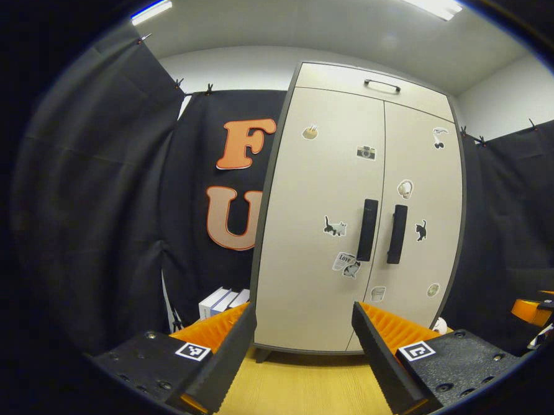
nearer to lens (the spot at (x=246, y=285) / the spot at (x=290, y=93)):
the spot at (x=290, y=93)
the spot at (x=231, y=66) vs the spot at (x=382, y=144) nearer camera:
the spot at (x=382, y=144)
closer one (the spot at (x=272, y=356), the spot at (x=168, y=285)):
the spot at (x=272, y=356)
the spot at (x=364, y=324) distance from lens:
10 cm
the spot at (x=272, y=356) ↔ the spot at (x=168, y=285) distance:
72 cm
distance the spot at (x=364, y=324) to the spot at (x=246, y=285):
90 cm
